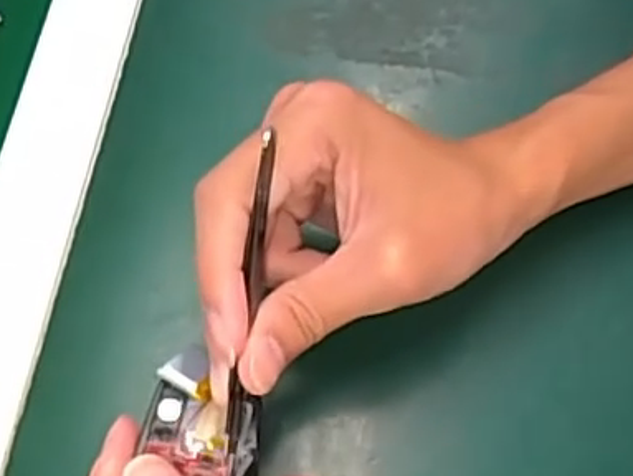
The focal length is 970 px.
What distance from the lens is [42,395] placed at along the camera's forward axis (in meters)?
0.384

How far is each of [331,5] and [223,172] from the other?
181mm

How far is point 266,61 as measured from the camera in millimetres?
446

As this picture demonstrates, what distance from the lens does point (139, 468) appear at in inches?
12.08

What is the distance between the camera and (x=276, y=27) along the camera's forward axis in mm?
452

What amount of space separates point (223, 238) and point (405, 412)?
0.449 ft

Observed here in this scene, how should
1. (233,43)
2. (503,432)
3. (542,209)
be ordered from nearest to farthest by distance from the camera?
(542,209), (503,432), (233,43)

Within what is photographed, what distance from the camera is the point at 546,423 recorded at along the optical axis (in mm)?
385

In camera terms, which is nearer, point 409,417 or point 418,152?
point 418,152

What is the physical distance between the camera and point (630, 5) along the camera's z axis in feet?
1.503

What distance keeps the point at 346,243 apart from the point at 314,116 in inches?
1.74

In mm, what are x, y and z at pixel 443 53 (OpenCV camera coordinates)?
(60, -86, 449)

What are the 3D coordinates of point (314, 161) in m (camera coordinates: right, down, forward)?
(0.000, -0.025, 0.310)

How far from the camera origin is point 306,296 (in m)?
0.314

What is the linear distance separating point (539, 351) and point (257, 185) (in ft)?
0.537

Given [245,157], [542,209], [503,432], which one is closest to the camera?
[245,157]

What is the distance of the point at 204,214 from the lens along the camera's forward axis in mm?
303

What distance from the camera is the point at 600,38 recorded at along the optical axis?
45.2 centimetres

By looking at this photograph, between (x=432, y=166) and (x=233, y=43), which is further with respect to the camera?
(x=233, y=43)

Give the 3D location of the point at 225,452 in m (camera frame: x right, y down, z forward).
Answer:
(-0.030, 0.070, 0.319)

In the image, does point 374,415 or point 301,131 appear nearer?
point 301,131

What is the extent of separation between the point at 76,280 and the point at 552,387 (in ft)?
0.656

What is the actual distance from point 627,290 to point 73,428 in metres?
0.233
